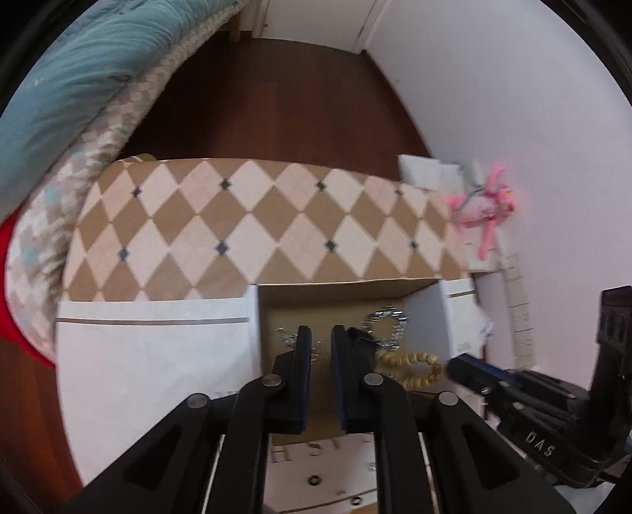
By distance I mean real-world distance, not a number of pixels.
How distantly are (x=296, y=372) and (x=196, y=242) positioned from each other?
0.206 m

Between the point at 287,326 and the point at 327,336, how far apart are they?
4.2cm

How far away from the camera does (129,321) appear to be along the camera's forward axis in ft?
0.622

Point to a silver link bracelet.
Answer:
(390,321)

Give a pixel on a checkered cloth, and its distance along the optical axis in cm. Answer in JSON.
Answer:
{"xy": [245, 226], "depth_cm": 26.2}

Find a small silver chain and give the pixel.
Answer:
(287, 337)

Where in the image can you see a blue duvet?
(79,75)

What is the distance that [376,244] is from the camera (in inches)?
11.72

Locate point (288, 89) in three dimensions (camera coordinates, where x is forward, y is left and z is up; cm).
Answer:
(110.2, 15.3, 92.3)

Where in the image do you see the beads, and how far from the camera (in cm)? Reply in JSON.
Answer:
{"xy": [413, 371], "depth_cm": 23.1}

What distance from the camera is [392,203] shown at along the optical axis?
0.330m

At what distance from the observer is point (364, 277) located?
276 millimetres

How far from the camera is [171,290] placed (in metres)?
0.215

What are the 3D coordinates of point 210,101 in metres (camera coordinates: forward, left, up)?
(0.934, 0.516, 0.768)

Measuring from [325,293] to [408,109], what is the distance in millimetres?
1429

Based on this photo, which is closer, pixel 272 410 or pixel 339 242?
pixel 272 410

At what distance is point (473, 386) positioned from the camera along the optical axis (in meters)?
0.119

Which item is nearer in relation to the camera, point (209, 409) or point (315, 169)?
point (209, 409)

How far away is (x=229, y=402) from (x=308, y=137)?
108.1cm

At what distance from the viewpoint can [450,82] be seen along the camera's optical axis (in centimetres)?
80.0

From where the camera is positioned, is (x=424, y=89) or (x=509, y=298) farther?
(x=424, y=89)

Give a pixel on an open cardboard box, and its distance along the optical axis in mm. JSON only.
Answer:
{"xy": [423, 305], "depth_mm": 239}

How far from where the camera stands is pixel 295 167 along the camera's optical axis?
1.012 feet
